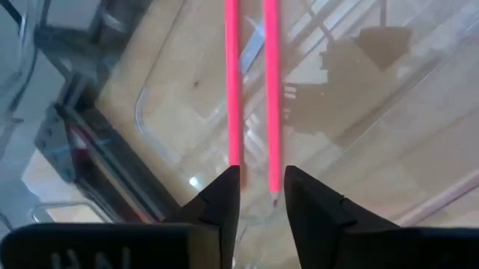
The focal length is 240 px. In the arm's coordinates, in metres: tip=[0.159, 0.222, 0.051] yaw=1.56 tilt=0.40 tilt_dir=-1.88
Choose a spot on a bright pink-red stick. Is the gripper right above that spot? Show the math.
Bright pink-red stick: pixel (275, 157)
Going straight down, the gripper lands at: (292, 143)
Gap right in the image ≈ -0.012 m
Gap up in the image ≈ -0.011 m
Image right, in the arm's axes = (cos(yaw), sin(yaw)) = (cos(1.56), sin(1.56)) = (0.011, 1.000)
Image up, in the arm's axes = (-sin(yaw), cos(yaw)) = (-1.000, 0.011)
Move = gap right × image right + gap up × image up = -0.012 × (0.011, 1.000) + (-0.011) × (-1.000, 0.011) = (0.011, -0.012) m
Target = tip + move = (0.159, 0.222) + (0.011, -0.012) = (0.170, 0.210) m
Distance to move = √(0.011² + (-0.012)²) = 0.016 m
Lined up (within 0.02 m)? 0.016 < 0.02, so yes
